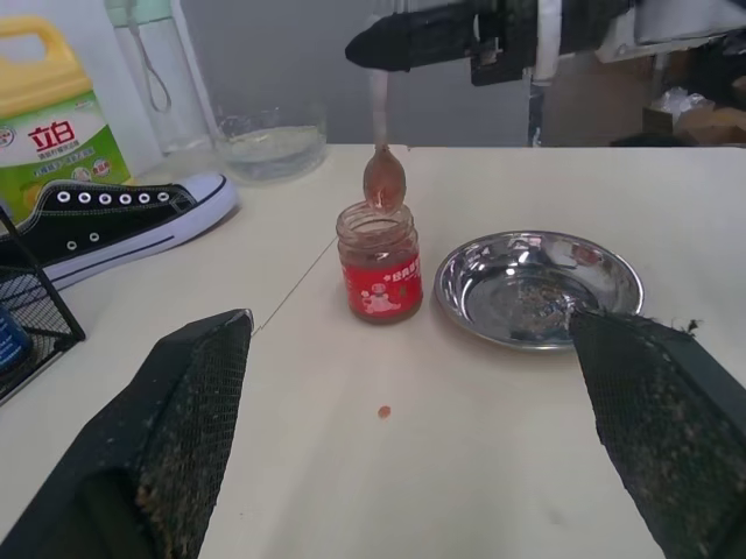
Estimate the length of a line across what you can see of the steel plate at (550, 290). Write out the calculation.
True size ≈ 14.1 cm
Endpoints: (434, 290), (644, 290)
Size in pixels = 644 - 434 = 210 px
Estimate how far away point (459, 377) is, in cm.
29.8
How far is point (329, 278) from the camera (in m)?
0.409
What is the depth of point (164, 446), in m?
0.060
